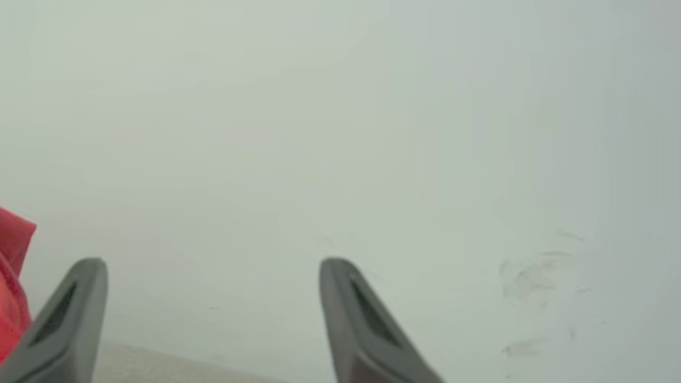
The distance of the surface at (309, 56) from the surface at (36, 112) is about 31.3 cm.
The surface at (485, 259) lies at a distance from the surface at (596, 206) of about 13.0 cm.
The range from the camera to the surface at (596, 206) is 66.8 cm.
